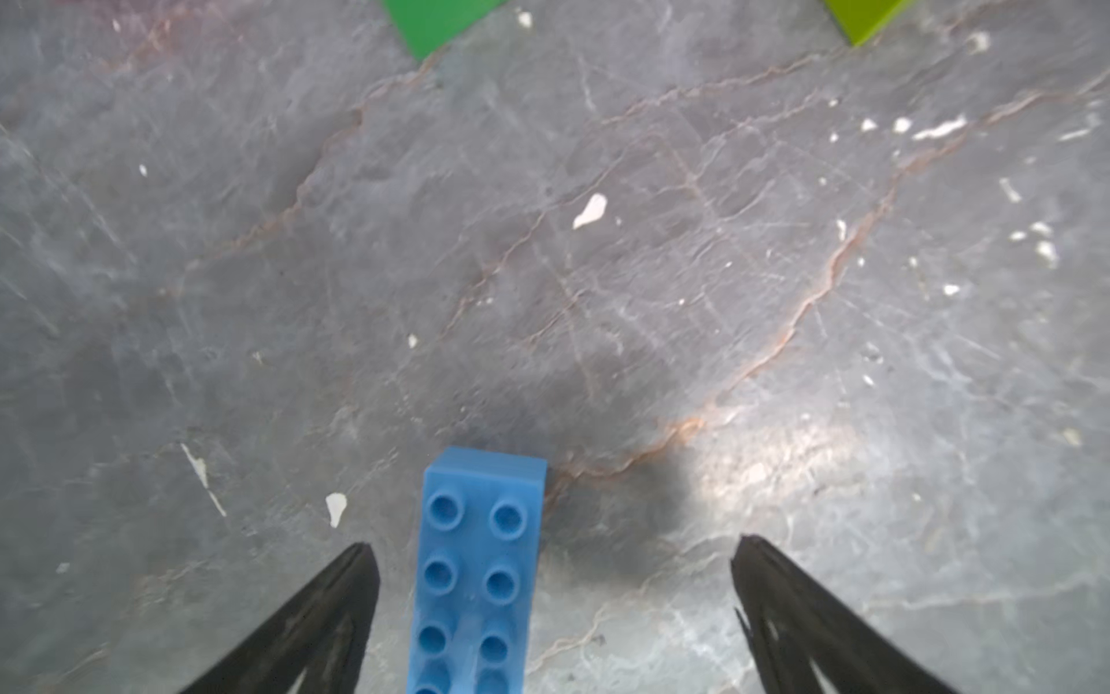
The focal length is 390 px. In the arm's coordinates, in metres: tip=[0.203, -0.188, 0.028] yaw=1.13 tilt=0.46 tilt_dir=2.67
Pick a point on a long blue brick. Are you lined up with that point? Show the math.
Long blue brick: pixel (475, 571)
Going straight down, the gripper lands at: (551, 523)
Error right in the image ≈ -0.019 m
Error up in the image ≈ -0.004 m
Image right, in the arm's axes = (cos(yaw), sin(yaw)) = (cos(1.13), sin(1.13)) = (0.427, 0.904)
Image up, in the arm's axes = (-sin(yaw), cos(yaw)) = (-0.904, 0.427)
Move = error right · image right + error up · image up = -0.019 · (0.427, 0.904) + (-0.004) · (-0.904, 0.427) = (-0.004, -0.019) m
New position = tip + move = (0.203, -0.188) + (-0.004, -0.019) = (0.199, -0.207) m
Distance to move = √((-0.004)² + (-0.019)²) = 0.019 m
Lined up (within 0.02 m)? 0.019 < 0.02, so yes
